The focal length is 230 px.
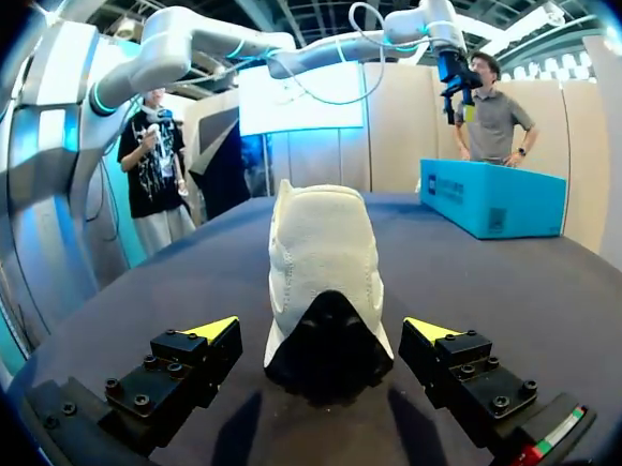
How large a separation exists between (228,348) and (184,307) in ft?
0.516

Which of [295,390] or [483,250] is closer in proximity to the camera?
[295,390]

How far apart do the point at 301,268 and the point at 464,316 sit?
0.569ft

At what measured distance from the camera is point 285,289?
10.8 centimetres

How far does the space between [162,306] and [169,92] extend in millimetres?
4203

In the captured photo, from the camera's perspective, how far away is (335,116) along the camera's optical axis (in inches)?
65.63

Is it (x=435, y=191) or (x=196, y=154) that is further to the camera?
(x=196, y=154)

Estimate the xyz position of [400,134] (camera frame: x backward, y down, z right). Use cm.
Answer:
(-175.3, -88.2, 78.1)

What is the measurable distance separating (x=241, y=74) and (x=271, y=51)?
142.7 cm

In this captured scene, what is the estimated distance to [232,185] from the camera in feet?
6.746

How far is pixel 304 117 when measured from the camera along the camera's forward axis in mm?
1680

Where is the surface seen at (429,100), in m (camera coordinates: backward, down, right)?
(-1.587, -1.225, 1.055)

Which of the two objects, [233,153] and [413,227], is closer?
[413,227]

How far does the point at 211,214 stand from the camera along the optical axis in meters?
2.255

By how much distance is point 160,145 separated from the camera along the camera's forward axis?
3.426 ft

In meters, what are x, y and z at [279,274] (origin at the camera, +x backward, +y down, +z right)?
(-0.117, 0.022, -0.017)

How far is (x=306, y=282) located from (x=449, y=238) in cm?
35.9

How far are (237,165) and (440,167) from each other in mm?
1926

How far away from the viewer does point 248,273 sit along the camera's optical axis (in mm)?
296

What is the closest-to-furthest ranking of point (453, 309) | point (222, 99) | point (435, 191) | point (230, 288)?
point (453, 309)
point (230, 288)
point (435, 191)
point (222, 99)

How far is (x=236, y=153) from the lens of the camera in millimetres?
1975

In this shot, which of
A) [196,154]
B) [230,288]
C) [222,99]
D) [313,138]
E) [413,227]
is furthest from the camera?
[196,154]

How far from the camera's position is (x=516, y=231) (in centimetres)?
31.3
